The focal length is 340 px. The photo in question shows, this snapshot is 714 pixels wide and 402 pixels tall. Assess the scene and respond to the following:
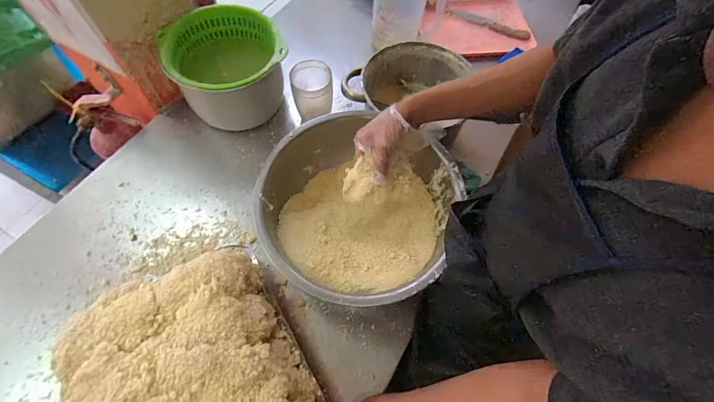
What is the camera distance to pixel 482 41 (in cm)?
93.8

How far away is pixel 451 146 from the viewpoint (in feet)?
2.46

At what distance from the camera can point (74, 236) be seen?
24.89 inches

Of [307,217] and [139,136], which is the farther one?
[139,136]

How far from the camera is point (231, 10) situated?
70.1 cm

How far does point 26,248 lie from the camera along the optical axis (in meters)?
0.62

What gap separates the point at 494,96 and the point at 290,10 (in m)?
0.74

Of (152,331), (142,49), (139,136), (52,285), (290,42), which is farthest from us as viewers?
(290,42)

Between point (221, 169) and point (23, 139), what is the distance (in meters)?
1.37

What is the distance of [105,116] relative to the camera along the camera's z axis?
2.377 ft

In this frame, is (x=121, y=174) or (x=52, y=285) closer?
(x=52, y=285)

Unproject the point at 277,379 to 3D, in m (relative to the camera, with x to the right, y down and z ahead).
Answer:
(-0.103, 0.230, 0.435)

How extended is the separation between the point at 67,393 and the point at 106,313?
0.10m

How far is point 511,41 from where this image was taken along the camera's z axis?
0.93 m

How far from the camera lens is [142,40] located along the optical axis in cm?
65.1

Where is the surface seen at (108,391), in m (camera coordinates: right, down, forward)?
(-0.288, 0.220, 0.392)

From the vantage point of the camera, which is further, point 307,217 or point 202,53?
point 202,53

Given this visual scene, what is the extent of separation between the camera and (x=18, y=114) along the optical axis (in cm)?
139.6

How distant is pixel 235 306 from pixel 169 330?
0.267ft

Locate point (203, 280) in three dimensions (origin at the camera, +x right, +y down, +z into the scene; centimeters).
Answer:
(-20.2, 10.5, 44.6)

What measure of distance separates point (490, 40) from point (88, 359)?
107.9cm

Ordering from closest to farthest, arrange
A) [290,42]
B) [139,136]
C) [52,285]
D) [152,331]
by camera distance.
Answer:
[152,331], [52,285], [139,136], [290,42]

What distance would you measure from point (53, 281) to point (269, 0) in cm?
220.8
